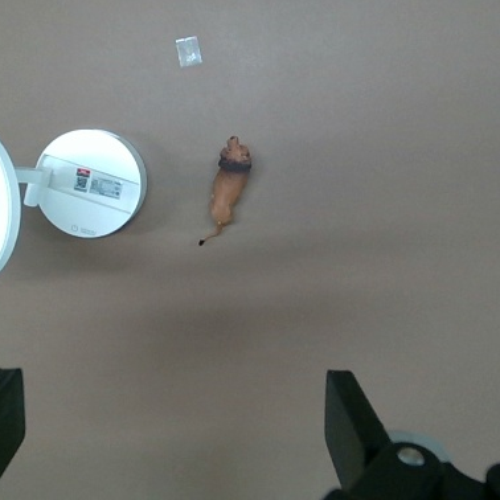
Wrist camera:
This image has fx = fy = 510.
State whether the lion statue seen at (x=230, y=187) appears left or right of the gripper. Right.
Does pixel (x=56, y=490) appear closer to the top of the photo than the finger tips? No.
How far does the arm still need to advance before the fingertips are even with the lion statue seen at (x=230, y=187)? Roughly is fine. ~0.36 m.
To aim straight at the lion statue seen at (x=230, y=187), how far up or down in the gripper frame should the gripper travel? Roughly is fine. 0.03 m up.
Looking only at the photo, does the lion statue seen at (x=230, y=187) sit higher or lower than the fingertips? Higher.
